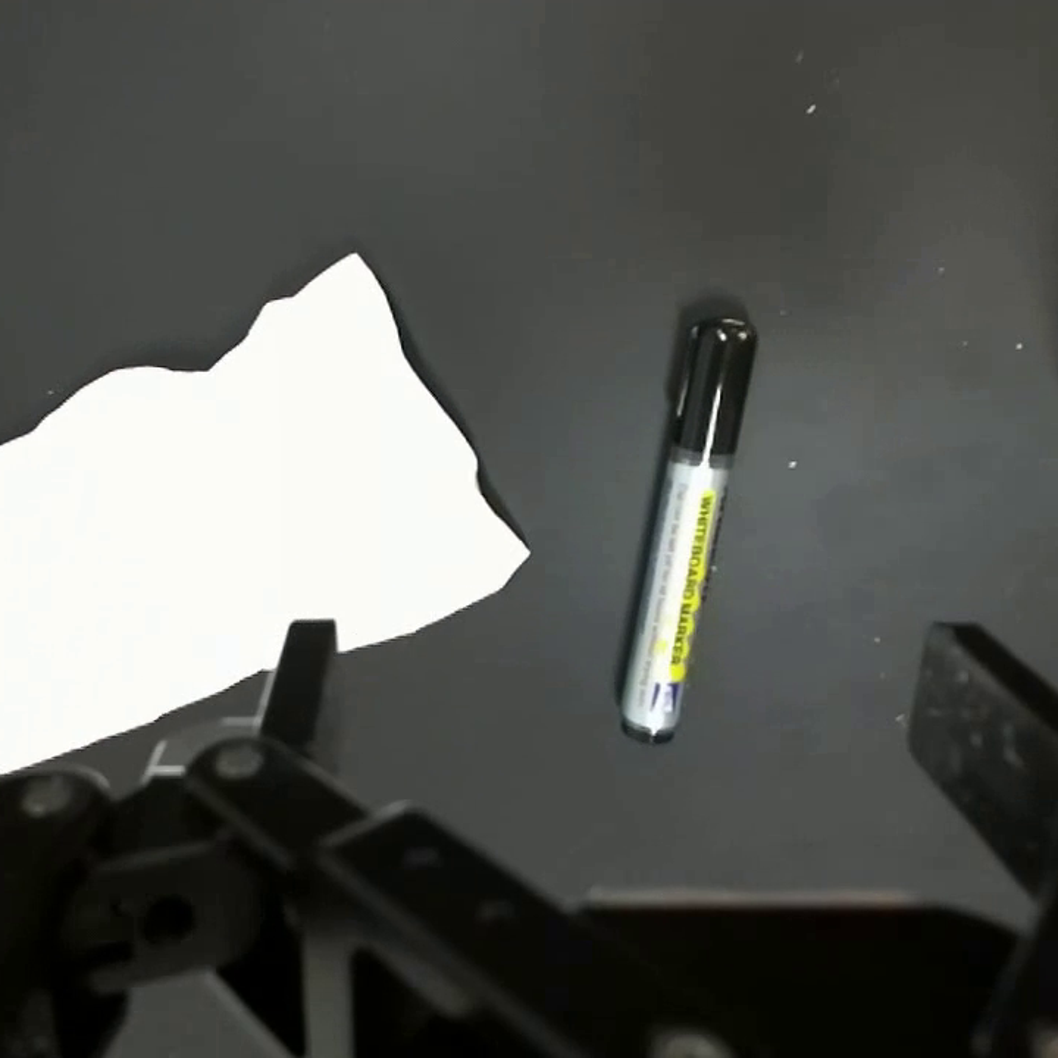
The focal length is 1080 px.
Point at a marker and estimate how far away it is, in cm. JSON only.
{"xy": [704, 428], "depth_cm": 30.1}
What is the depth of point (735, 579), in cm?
32.5
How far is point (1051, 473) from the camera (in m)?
0.300
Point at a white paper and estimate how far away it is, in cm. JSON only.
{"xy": [241, 497], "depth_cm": 33.7}
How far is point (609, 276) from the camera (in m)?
0.300
